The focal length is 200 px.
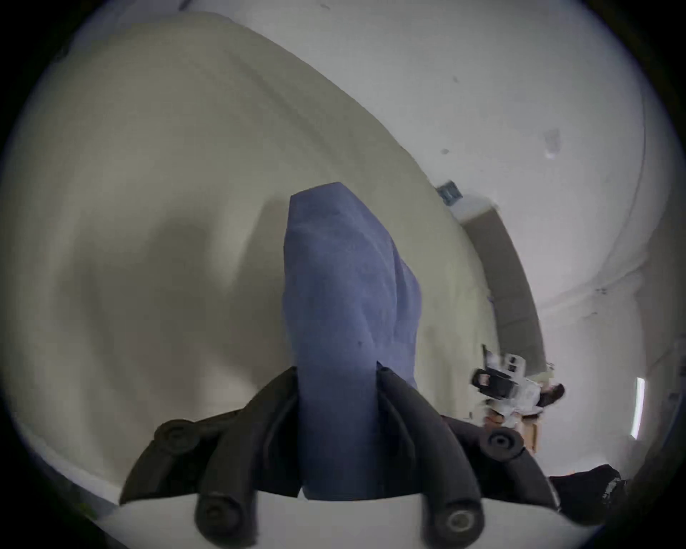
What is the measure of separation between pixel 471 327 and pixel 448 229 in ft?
1.372

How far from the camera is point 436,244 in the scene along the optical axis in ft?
1.756

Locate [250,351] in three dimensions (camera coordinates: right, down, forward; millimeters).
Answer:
(-63, 52, 123)

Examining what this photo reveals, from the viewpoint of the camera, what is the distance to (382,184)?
0.396 m

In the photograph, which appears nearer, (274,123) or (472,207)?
(274,123)

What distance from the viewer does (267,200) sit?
17.3 cm

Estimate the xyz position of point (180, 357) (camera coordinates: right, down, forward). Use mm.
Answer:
(-97, 49, 89)

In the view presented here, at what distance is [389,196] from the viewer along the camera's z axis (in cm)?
39.4

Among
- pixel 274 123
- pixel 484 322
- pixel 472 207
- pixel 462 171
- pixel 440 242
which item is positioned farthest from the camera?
pixel 472 207

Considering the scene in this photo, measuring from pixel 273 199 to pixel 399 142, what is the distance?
3.449 ft

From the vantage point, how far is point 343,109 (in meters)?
0.463

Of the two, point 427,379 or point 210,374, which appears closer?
point 210,374

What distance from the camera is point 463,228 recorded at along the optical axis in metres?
1.304

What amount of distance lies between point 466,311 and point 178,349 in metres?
0.713

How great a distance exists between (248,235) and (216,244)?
28mm

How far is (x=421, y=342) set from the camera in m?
0.293

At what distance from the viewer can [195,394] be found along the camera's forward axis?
87mm

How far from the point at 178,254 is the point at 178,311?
1.51 inches

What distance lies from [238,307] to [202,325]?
2.9 cm

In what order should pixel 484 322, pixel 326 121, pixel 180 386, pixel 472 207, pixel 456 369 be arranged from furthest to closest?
pixel 472 207
pixel 484 322
pixel 456 369
pixel 326 121
pixel 180 386

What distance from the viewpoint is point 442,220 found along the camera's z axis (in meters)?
0.768

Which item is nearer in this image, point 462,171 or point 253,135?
point 253,135

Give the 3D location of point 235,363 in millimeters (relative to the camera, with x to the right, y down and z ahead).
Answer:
(-70, 58, 112)
